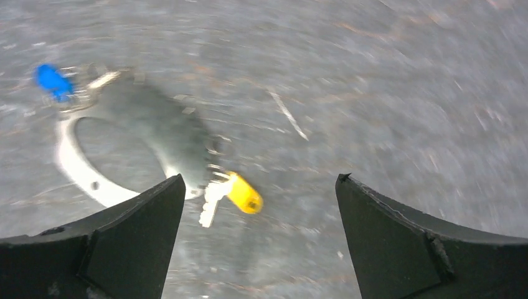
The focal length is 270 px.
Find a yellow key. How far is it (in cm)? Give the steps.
Position in the image: (243, 194)
Edge pixels: (230, 183), (259, 211)
Size in pixels = sqrt((259 - 230)**2 + (211 - 183)**2) = 40 px
Real size ~ 4.0 cm
Distance from the camera = focal length * real size / size in pixels = 270 * 4.0 / 40 = 27.0 cm
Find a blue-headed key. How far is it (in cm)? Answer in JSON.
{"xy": [51, 81], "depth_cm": 25.9}
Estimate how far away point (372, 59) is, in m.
0.318
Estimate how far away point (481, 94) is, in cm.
32.5
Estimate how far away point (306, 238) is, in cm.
26.3
